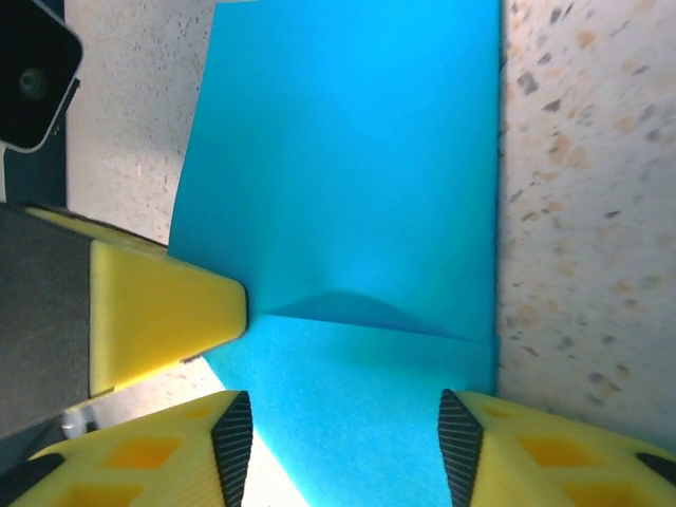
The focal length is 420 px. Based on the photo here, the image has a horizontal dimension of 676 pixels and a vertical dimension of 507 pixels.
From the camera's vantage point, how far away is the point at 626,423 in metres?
0.074

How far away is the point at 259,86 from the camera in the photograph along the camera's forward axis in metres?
0.133

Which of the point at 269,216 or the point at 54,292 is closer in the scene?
the point at 54,292

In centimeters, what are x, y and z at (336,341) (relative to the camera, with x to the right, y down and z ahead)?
(-0.1, 2.3, 11.2)

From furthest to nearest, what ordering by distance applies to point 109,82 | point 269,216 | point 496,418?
point 109,82
point 269,216
point 496,418

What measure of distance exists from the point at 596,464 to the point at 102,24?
455mm

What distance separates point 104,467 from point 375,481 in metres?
0.076

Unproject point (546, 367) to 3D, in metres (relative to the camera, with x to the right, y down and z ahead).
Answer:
(0.042, 0.022, 0.084)

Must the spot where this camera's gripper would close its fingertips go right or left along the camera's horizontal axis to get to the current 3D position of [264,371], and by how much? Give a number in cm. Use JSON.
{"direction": "left", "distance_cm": 2.4}

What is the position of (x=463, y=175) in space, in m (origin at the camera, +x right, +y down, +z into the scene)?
(0.028, -0.019, 0.094)

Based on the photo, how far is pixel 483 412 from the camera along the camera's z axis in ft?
0.252

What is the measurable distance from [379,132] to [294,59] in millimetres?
40

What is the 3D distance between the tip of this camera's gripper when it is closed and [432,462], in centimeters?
2.9

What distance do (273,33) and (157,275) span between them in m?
0.087

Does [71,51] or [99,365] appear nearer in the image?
[99,365]

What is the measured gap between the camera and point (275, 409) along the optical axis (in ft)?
0.405

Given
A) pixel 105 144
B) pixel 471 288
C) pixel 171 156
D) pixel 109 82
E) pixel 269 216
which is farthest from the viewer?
pixel 105 144

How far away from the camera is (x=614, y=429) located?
0.247ft

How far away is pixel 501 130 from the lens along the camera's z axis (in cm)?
8.9

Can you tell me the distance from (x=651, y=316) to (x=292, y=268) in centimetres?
8.3

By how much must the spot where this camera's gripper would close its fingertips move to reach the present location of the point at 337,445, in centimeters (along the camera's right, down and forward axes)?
(-0.2, 1.8, 2.3)

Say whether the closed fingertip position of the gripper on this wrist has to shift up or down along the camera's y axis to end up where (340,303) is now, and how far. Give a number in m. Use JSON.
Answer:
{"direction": "up", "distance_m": 0.022}

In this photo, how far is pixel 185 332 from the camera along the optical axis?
93mm

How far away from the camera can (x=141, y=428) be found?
0.235ft

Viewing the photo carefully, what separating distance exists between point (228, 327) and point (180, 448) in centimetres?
4.2

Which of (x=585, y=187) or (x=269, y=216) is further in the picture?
(x=269, y=216)

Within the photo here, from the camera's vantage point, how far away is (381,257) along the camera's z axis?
0.354ft
